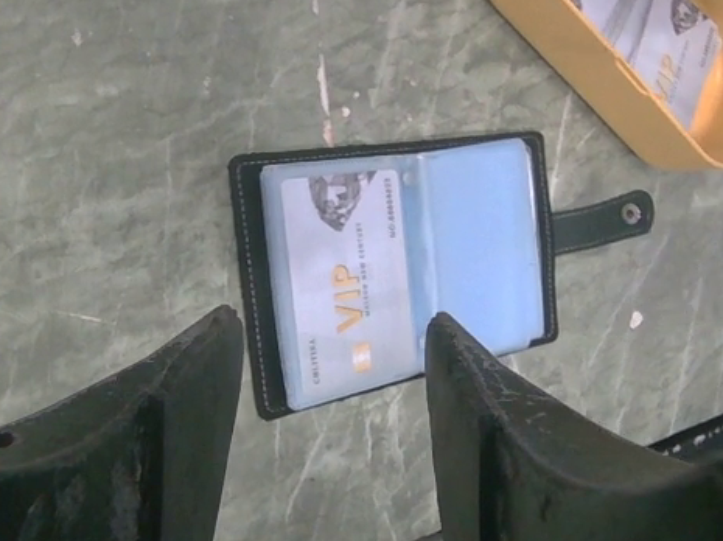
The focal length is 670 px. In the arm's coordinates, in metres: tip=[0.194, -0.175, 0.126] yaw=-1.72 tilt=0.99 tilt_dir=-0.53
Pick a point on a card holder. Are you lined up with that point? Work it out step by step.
Card holder: pixel (397, 232)
Going straight down, the gripper lands at: (188, 286)
Gap right in the picture ≈ 0.084 m
Gap up in the picture ≈ 0.022 m
Picture right, in the arm's axes = (cos(yaw), sin(yaw)) = (cos(-1.72), sin(-1.72)) = (-0.149, -0.989)
Picture up, in the arm's axes = (-sin(yaw), cos(yaw)) = (0.989, -0.149)
Move = gap right × picture right + gap up × picture up = 0.084 × (-0.149, -0.989) + 0.022 × (0.989, -0.149) = (0.009, -0.086) m
Target = tip + move = (0.194, -0.175) + (0.009, -0.086) = (0.203, -0.261) m
Length of the move = √(0.009² + (-0.086)²) = 0.086 m
Lined up (within 0.02 m)? 0.086 ≥ 0.02, so no
